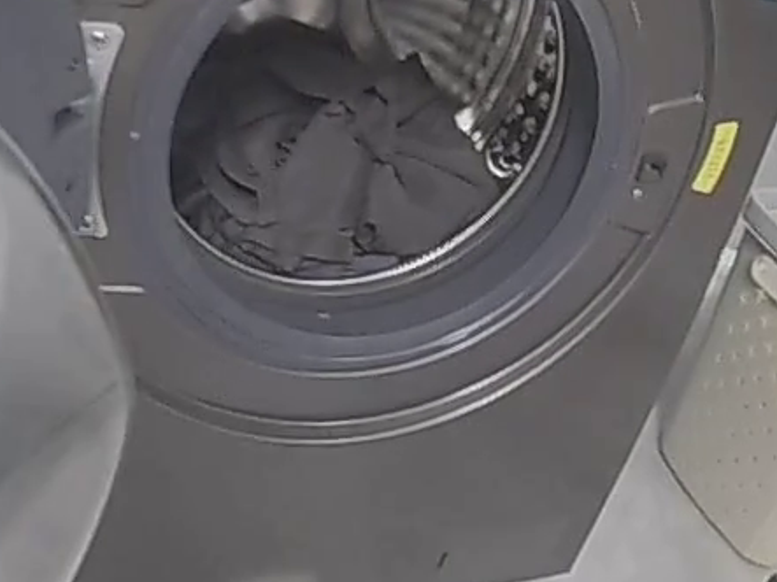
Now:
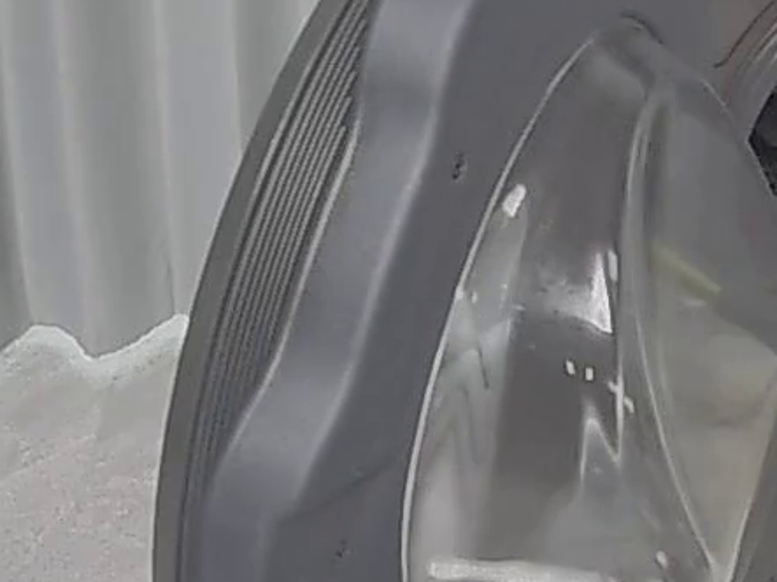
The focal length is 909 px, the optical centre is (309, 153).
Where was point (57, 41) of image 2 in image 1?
out of view
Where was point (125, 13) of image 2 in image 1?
out of view
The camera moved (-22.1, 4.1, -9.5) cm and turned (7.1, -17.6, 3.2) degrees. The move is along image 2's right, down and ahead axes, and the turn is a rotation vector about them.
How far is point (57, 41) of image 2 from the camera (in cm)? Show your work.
Match in image 1: out of view, so can't triangulate
Estimated depth ≈ 106.2 cm
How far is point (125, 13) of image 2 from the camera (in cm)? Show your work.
Match in image 1: out of view, so can't triangulate
Estimated depth ≈ 109.5 cm
